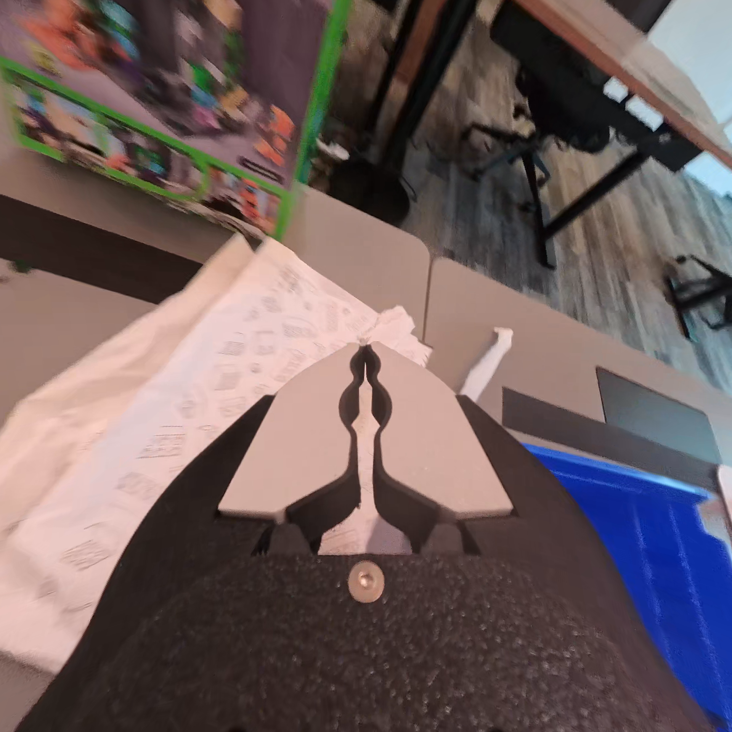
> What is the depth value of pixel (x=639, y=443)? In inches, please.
Roughly 15.8 in.
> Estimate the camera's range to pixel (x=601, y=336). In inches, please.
Roughly 18.1 in.
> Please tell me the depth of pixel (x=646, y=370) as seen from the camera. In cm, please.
Roughly 47.3 cm.
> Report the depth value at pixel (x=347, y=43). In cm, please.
Roughly 184.9 cm.
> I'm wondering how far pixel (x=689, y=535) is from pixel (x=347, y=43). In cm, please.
Roughly 265.1 cm.
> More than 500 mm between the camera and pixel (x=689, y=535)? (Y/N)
N.
